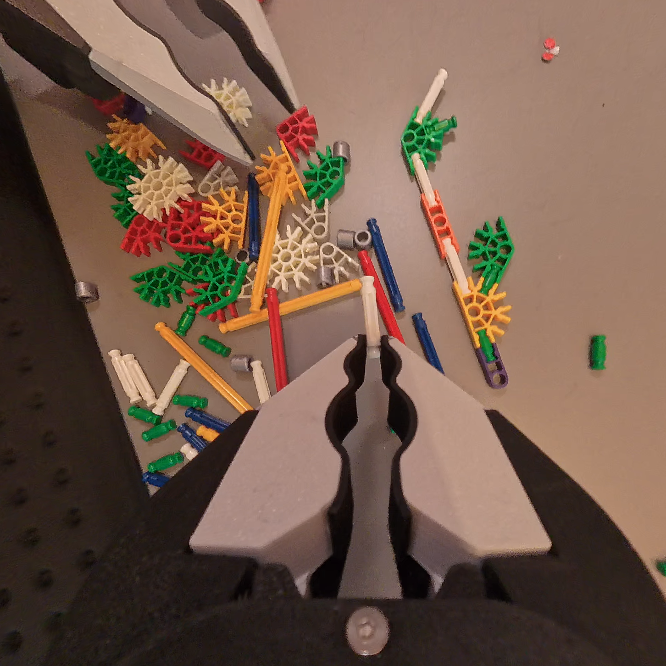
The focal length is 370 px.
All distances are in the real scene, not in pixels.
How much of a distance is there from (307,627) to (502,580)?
0.031 metres

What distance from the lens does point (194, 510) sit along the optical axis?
0.069m

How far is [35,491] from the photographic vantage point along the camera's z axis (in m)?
0.197

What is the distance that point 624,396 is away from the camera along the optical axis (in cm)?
17.2

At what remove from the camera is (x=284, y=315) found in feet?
0.713

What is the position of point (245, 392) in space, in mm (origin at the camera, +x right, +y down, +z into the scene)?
(-48, 35, 211)

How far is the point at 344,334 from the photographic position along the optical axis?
0.208m

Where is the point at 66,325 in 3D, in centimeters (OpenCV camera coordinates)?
(-14.7, -0.2, 22.6)

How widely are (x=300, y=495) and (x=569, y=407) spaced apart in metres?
0.166

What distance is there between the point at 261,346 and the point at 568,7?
26.9 cm

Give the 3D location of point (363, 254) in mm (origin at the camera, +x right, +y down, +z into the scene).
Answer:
(18, -41, 210)

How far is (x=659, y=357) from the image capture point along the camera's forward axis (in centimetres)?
17.3

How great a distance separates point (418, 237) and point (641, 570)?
186mm

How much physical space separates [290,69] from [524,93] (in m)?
0.142

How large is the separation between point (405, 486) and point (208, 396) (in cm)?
16.7

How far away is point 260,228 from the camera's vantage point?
22.4 centimetres

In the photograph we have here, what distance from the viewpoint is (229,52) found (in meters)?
0.265

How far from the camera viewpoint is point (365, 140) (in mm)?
234
